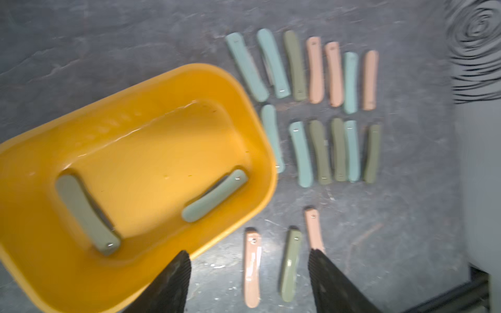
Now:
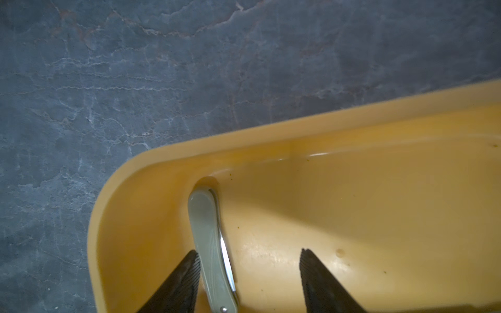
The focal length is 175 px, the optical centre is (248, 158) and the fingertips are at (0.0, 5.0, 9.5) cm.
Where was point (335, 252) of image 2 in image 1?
[164, 176]
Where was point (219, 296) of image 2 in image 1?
[102, 238]
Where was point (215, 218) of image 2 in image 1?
[82, 191]
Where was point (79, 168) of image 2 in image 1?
out of view
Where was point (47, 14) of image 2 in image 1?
out of view
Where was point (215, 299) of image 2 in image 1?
[99, 241]
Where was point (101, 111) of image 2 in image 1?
out of view
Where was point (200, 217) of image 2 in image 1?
[68, 194]
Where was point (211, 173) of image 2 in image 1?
[64, 167]
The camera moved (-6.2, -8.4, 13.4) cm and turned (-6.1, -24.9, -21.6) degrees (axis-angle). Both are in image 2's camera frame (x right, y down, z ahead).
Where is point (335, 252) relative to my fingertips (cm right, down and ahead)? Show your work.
Same point in image 1: (164, 176)
Lens distortion: small
Corrected for the turn = (164, 176) rotated by (6.1, 24.9, 21.6) degrees = (247, 141)
Parallax in y = 141 - 252 = -111 px
Pixels from centre = 141 - 158 = -17 px
Depth = (focal length * move down - pixels from centre * move ahead) / parallax = (175 * (-8.4) - (-17) * 13.4) / (-111) = (-1470 - (-227.8)) / (-111) = -1242.2 / (-111) = 11.2 cm
Right of the camera: about 5.6 cm
Down from the camera: about 5.6 cm
From the fingertips = (right, down, depth) - fingertips = (5.6, 5.6, 11.2) - (0.0, 5.0, 9.5) = (5.6, 0.6, 1.7) cm
Between the fingers? no
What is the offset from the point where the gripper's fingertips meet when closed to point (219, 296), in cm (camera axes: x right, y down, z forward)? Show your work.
Same point in image 1: (102, 238)
Lens distortion: small
Corrected for the turn = (102, 238) rotated by (6.1, 24.9, 21.6) degrees = (192, 170)
Parallax in y = 170 - 296 = -126 px
Pixels from centre = 170 - 158 = 12 px
Depth = (focal length * move down - pixels from centre * move ahead) / parallax = (175 * (-8.4) - 12 * 13.4) / (-126) = (-1470 - 160.8) / (-126) = -1630.8 / (-126) = 12.9 cm
Right of the camera: about -2.1 cm
Down from the camera: about 9.5 cm
From the fingertips = (right, down, depth) - fingertips = (-2.1, 9.5, 12.9) - (0.0, 5.0, 9.5) = (-2.1, 4.5, 3.4) cm
Between the fingers? no
